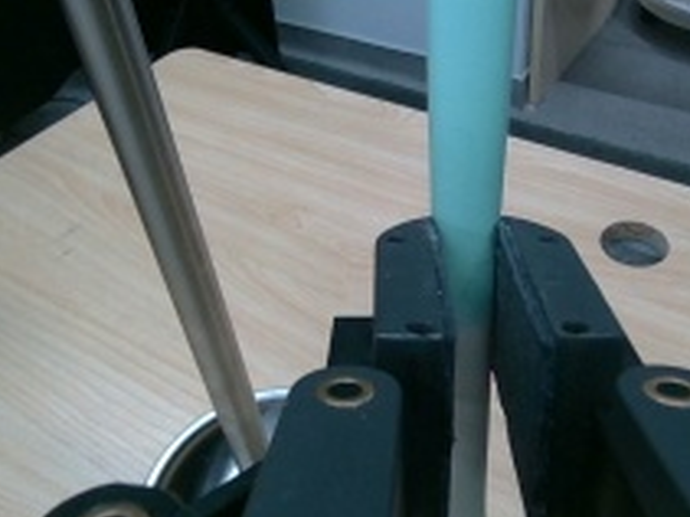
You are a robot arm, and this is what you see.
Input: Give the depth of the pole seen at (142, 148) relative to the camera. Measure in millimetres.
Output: approx. 232 mm
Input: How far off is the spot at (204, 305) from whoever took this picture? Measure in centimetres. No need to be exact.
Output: approx. 28 cm
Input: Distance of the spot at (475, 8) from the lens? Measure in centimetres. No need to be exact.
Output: approx. 8 cm
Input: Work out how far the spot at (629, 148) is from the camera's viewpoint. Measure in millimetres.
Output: approx. 1548 mm
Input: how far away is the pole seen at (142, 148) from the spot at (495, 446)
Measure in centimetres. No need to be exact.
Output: approx. 27 cm
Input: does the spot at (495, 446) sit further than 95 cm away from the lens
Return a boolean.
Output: false
